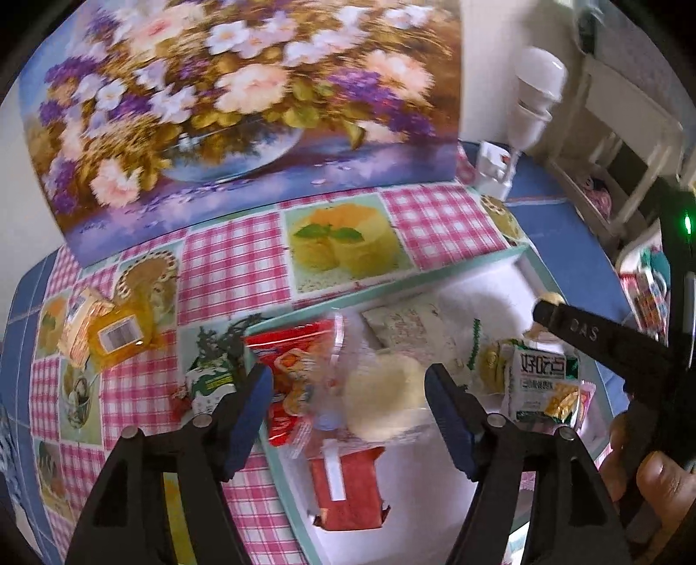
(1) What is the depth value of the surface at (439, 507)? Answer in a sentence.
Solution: The surface at (439, 507) has a depth from the camera of 15.0 cm.
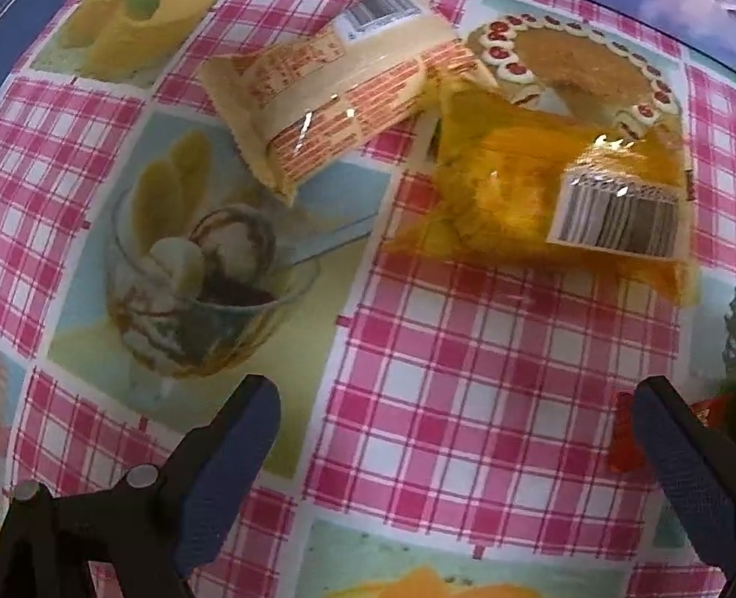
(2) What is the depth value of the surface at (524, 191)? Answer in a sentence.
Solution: The surface at (524, 191) has a depth from the camera of 11.9 cm.
